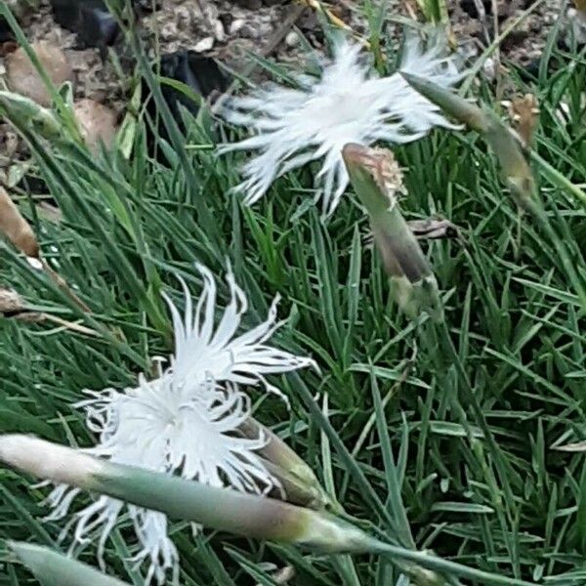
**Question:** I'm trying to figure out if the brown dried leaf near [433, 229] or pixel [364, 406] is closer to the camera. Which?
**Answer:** That would be the brown dried leaf near [433, 229].

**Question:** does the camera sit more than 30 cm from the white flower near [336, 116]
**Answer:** no

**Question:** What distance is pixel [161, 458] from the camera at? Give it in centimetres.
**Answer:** It's about 20.3 cm away.

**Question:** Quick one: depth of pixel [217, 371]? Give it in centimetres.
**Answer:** Estimated at 20.4 cm.

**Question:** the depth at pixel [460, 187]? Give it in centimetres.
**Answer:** Pixel [460, 187] sits about 31.1 cm away.

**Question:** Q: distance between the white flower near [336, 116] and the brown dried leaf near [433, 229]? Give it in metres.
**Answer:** Close to 0.020 m.

